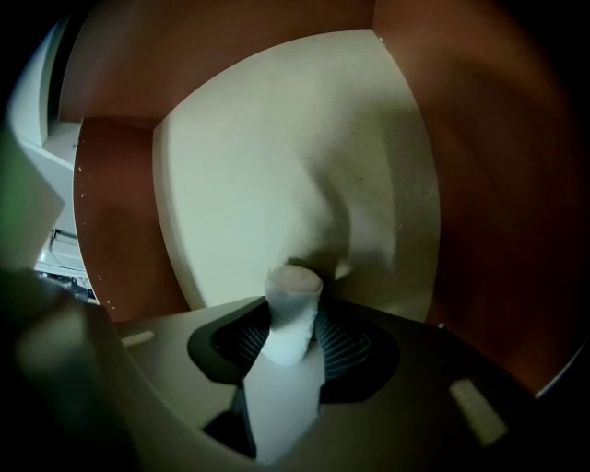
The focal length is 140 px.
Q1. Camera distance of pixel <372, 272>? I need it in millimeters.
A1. 85 millimeters

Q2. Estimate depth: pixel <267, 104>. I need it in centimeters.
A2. 8.0 centimeters

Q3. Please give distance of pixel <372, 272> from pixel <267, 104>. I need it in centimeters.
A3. 14.0 centimeters

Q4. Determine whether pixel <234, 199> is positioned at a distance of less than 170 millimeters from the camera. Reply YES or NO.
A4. YES

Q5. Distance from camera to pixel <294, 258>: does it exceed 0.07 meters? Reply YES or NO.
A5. YES

